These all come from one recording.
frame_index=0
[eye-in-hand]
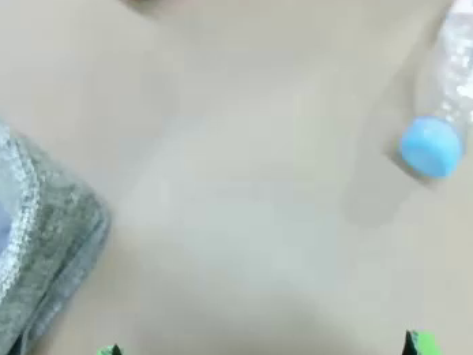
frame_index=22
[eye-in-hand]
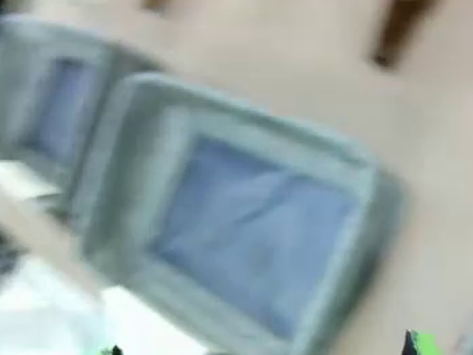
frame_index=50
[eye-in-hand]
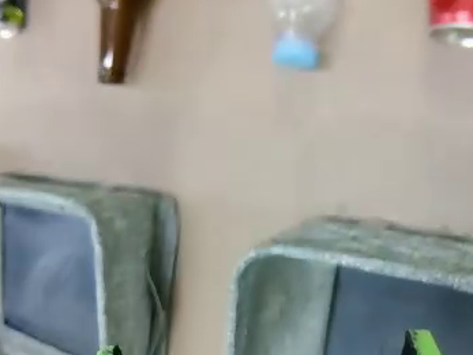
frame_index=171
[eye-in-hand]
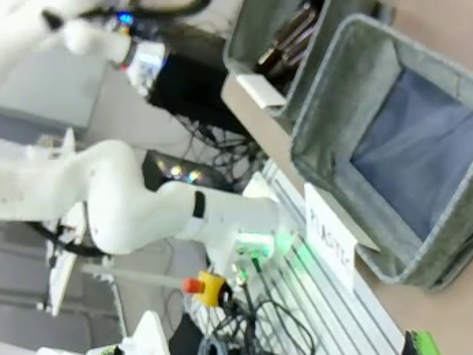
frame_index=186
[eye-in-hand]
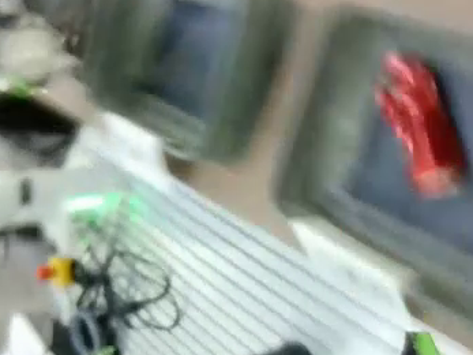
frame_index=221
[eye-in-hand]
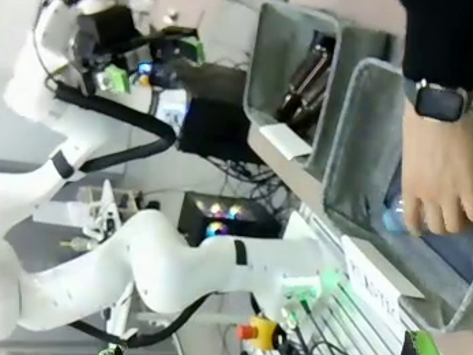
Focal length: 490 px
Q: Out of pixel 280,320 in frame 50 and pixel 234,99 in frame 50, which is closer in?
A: pixel 280,320 in frame 50
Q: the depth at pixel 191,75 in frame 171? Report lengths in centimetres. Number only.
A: 195.3
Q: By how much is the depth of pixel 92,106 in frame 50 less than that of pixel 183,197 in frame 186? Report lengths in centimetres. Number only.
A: 43.9
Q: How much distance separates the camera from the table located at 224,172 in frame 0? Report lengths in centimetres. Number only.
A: 25.8
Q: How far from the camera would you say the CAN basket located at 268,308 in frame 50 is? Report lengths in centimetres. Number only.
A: 34.7
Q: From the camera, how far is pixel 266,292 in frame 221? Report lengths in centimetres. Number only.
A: 102.5
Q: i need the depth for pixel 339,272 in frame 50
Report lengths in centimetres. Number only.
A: 36.9
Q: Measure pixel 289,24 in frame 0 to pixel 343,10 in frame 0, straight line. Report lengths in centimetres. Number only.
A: 3.6
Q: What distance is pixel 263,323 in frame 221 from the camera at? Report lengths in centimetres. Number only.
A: 113.8
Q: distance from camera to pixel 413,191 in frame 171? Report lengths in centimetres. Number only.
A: 58.4
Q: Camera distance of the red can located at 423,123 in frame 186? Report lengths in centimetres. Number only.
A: 42.7
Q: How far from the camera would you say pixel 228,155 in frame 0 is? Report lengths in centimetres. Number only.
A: 26.0
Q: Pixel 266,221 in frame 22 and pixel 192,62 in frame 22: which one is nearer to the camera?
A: pixel 266,221 in frame 22
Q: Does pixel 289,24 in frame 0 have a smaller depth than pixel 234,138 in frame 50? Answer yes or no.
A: Yes
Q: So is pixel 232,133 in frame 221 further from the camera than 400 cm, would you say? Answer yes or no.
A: No
